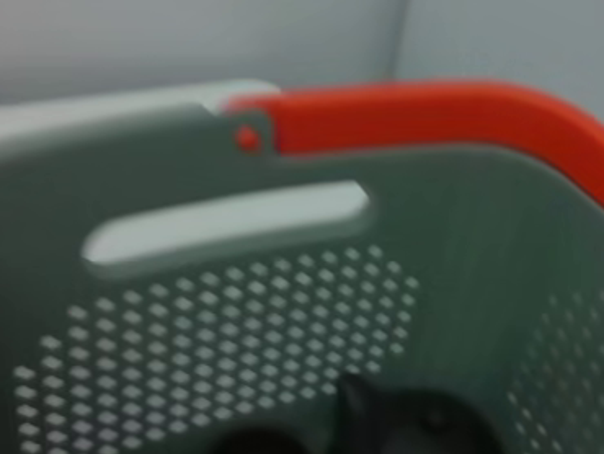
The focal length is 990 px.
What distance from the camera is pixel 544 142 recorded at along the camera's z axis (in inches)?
15.40

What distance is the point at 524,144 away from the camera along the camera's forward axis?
0.395 meters

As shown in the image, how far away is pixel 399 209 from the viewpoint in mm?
409

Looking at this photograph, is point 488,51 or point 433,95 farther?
point 488,51

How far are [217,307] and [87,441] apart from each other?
7.6 cm

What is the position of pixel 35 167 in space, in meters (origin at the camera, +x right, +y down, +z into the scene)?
(-0.082, -0.018, 0.317)

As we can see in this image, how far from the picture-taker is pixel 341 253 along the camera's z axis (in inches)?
16.26

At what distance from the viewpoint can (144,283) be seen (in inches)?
14.75

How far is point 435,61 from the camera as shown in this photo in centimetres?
75.1

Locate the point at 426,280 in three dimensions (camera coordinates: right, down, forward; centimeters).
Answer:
(5.6, 2.4, 44.3)

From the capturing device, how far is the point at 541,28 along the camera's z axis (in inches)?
24.47

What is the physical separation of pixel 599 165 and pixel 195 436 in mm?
211

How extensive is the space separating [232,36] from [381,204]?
376mm

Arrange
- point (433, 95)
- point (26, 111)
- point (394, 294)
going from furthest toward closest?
point (26, 111) → point (394, 294) → point (433, 95)

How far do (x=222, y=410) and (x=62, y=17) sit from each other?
34.4 cm

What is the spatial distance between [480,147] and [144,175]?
5.40 inches

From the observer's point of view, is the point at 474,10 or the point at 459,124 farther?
the point at 474,10

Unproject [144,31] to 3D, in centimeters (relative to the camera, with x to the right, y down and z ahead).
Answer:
(-10.9, -13.6, 71.0)

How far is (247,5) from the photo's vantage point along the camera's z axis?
730 mm

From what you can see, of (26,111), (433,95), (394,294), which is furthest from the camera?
(26,111)

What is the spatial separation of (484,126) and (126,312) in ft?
0.513

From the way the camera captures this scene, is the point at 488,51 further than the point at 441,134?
Yes

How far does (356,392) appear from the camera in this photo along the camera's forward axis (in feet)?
1.463
